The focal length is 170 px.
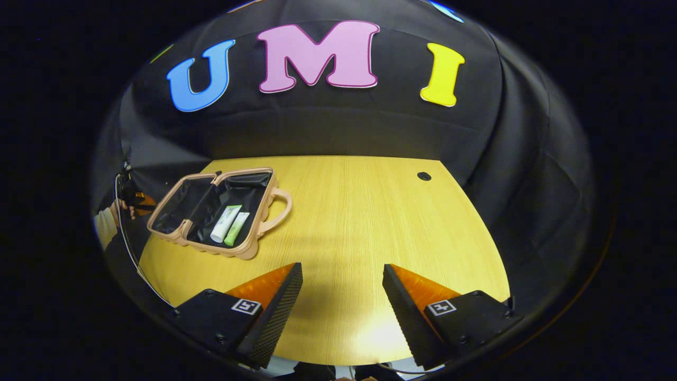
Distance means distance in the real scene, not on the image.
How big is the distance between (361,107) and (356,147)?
180 mm

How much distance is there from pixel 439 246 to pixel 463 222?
13.9cm

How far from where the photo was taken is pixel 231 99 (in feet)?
1.29

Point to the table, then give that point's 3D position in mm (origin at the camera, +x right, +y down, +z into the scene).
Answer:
(359,222), at (52, 78, 422)

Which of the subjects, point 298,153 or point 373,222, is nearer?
point 373,222

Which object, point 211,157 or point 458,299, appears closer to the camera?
point 458,299

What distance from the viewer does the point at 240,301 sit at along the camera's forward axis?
0.216 ft

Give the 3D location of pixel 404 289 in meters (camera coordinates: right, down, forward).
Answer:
(0.045, 0.074, 0.095)

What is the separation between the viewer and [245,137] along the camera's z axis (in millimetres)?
548

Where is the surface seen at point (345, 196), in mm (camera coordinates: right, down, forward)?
(18, 2, 501)

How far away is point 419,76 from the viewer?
37.0 centimetres

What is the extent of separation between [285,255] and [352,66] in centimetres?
59.3

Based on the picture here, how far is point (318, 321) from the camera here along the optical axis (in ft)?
0.76

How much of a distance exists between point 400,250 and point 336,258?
14.5 cm

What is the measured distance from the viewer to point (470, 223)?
39.4 cm

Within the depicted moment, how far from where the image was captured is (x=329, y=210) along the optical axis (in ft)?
1.50

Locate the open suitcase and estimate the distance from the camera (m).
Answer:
(214,211), 0.414 m

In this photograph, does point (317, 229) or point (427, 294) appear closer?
point (427, 294)

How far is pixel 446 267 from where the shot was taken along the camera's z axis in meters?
0.30
